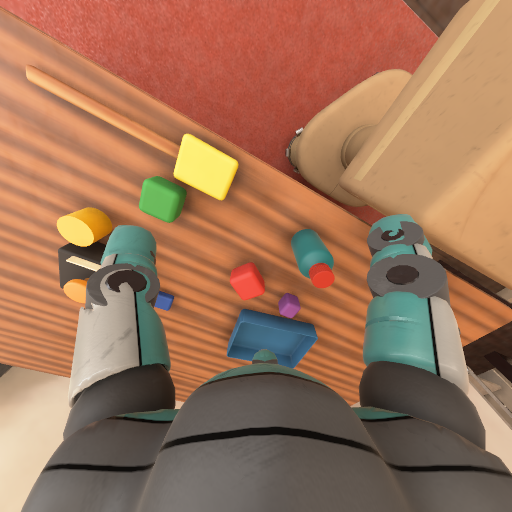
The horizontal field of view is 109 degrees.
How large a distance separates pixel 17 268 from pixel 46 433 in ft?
4.278

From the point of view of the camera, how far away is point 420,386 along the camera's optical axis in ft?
0.143

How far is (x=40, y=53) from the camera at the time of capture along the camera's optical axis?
0.246 metres

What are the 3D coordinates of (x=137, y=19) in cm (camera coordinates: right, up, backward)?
(-47.6, 95.1, -73.4)

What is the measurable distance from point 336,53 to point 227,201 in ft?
3.152

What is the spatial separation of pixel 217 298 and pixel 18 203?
43.6 cm

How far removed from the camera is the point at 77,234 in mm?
331

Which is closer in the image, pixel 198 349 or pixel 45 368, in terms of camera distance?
pixel 198 349

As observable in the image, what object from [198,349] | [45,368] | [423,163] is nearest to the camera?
[423,163]

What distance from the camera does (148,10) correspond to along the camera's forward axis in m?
0.721

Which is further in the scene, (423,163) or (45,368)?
(45,368)

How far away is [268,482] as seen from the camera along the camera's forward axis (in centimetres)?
2.0

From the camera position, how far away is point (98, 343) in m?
0.052

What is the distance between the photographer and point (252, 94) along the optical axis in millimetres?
851

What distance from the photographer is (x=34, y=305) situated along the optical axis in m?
0.499

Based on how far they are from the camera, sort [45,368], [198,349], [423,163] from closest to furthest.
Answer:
[423,163]
[198,349]
[45,368]

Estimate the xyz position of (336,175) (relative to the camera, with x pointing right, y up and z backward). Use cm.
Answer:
(35.4, 35.4, -80.2)

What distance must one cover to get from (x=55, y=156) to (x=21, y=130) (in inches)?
1.95

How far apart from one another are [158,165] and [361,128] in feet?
2.468

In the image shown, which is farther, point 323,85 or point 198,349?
point 323,85

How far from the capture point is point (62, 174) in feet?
1.067

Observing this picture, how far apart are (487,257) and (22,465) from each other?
1966 millimetres

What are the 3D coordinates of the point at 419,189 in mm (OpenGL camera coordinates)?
(213, 87, -238)
